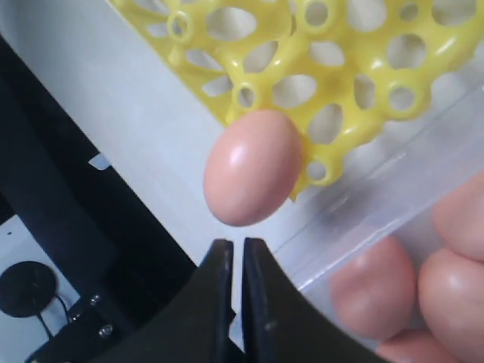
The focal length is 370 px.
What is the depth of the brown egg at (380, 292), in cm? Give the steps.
Real span ≈ 4.6 cm
Edge pixels: (340, 320), (414, 269)
Span in the image = √((414 − 340)² + (320 − 269)²) = 90 px
Distance from the camera = focal length × real span / span in the image = 370 × 4.6 / 90 = 18.9 cm
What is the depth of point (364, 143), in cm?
17.3
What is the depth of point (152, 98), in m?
0.268
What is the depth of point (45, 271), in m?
0.514
